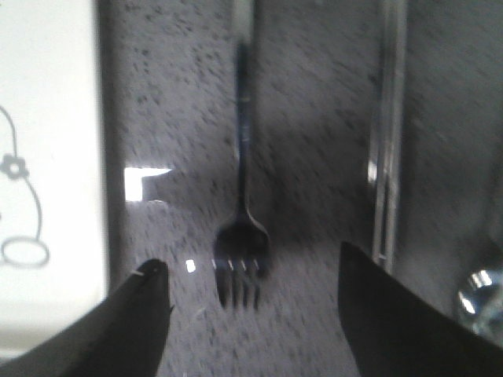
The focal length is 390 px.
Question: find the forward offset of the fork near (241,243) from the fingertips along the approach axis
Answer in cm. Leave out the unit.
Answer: 5.5

